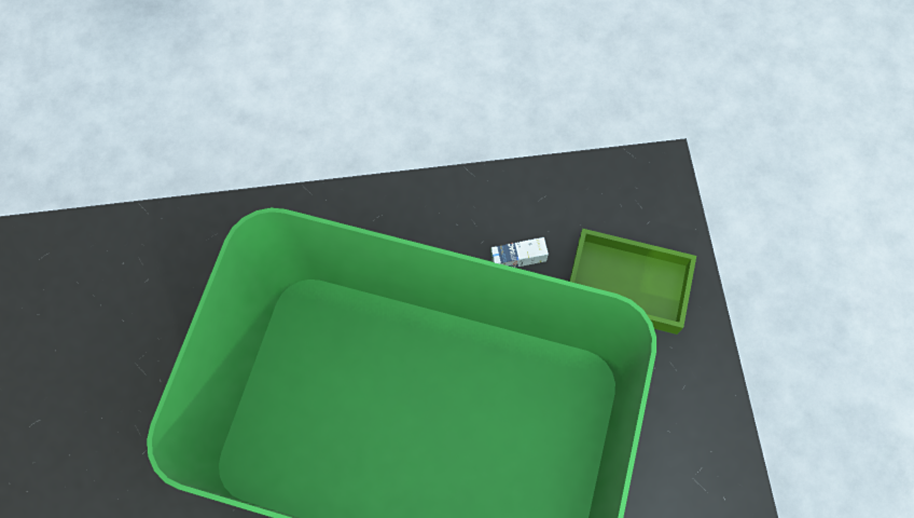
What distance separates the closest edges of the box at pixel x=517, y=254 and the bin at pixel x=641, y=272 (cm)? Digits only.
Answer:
3
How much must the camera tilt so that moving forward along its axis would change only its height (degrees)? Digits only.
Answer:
20
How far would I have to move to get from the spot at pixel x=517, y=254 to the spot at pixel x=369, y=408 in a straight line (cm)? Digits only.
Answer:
23
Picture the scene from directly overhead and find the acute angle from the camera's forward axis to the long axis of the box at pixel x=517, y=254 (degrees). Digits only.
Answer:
81
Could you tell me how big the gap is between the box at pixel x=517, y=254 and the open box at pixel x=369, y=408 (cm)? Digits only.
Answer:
6
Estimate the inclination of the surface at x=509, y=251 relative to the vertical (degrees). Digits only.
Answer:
90
